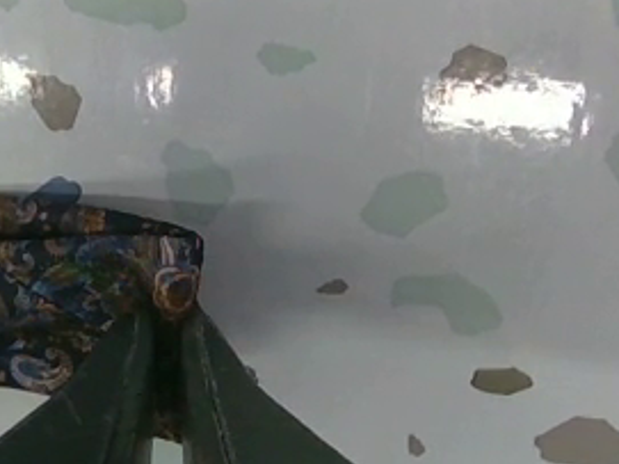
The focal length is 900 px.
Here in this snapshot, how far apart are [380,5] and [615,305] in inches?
2.60

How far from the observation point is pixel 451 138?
148 mm

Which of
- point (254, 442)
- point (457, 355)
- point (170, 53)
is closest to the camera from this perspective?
point (254, 442)

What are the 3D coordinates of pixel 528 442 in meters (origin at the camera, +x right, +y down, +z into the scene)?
(0.040, 0.039, 0.175)

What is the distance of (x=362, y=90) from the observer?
0.144 m

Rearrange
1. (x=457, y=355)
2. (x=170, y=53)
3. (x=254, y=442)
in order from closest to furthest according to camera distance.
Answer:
(x=254, y=442)
(x=170, y=53)
(x=457, y=355)

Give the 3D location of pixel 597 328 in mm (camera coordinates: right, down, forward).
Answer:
(49, 16, 163)

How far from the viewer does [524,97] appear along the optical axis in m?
0.144

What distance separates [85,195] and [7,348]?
0.033 meters

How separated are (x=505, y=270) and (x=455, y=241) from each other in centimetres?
1.0

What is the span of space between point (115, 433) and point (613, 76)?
0.093 metres

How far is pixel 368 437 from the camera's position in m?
0.176

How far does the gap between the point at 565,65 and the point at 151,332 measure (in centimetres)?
7.7

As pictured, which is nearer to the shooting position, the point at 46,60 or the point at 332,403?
the point at 46,60

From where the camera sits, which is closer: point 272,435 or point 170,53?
point 272,435

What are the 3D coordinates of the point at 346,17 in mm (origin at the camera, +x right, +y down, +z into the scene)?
(5, -33, 139)

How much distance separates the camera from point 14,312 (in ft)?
0.508

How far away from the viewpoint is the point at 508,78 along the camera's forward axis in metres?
0.143

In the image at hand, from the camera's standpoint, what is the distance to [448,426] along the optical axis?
0.572 ft

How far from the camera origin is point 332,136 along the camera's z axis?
14.8 centimetres

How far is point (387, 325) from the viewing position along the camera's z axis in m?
0.164

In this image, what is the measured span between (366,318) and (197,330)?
4.1 centimetres

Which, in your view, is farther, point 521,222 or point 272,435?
point 521,222
